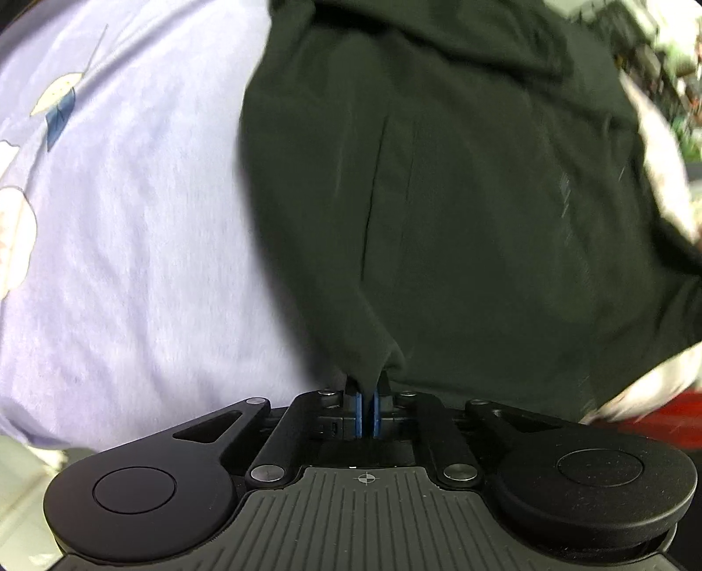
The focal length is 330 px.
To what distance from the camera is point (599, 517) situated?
3.4cm

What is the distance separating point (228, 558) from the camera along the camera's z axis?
0.04 m

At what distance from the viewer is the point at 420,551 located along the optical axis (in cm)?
4.0

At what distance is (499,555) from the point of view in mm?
37
